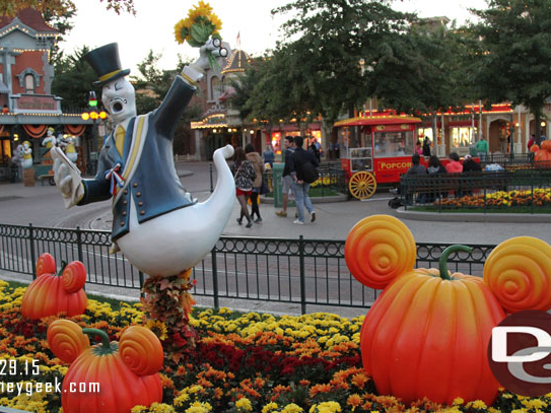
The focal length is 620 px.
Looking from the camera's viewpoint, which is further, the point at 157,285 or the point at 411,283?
the point at 157,285

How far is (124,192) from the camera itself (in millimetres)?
4894

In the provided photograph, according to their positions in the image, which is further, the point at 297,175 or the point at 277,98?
the point at 277,98

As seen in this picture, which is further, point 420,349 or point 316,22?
point 316,22

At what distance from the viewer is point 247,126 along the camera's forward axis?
168ft

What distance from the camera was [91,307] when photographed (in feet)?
23.1

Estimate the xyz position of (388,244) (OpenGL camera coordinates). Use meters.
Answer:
(0.76, -0.25, -4.15)

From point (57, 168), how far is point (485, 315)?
3.47 m

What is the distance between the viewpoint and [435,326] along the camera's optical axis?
3.87 m

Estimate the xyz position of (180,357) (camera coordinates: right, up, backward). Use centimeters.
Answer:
(-80, -127, -520)

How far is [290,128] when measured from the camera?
51662 millimetres

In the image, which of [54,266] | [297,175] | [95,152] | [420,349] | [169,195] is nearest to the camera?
[420,349]

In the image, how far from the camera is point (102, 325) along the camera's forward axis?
6.24m

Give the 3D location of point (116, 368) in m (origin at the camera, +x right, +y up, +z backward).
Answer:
(-1.05, -1.07, -4.07)

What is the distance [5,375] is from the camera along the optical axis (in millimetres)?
5077

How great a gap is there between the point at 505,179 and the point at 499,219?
165cm

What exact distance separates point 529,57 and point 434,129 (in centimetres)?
1642

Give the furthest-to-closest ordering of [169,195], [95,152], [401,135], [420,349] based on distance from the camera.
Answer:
[95,152]
[401,135]
[169,195]
[420,349]

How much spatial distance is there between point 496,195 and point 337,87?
11.6 metres

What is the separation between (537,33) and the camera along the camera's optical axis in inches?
984

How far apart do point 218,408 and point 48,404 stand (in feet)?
4.18

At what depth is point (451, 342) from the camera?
382cm

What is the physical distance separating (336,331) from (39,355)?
2700 mm
